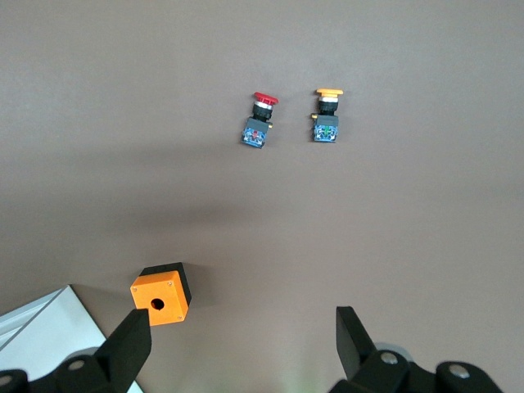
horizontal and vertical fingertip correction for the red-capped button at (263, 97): right: 13mm and up: 170mm
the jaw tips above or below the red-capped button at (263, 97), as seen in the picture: below
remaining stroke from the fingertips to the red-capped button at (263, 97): 322mm
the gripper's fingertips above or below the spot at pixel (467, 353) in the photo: above
